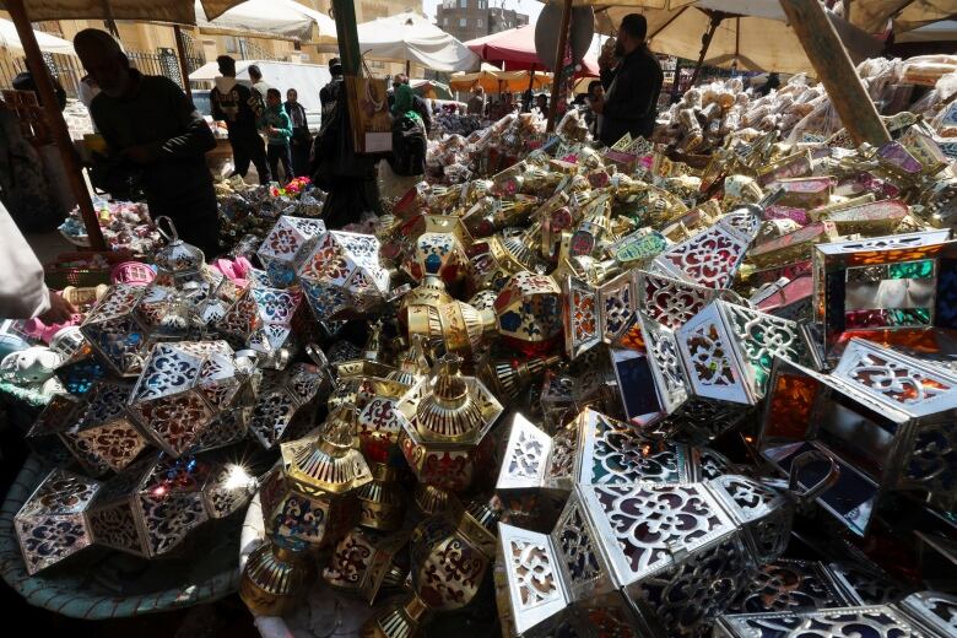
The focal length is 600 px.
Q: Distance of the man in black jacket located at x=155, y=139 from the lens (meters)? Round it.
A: 2.4
